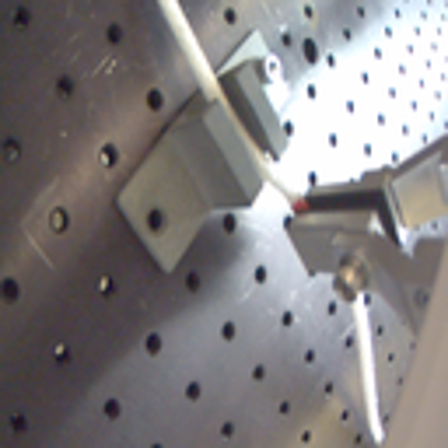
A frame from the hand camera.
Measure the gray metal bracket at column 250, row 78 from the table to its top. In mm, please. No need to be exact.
Its top is 29 mm up.
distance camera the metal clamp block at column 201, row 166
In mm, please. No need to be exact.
Depth: 131 mm.
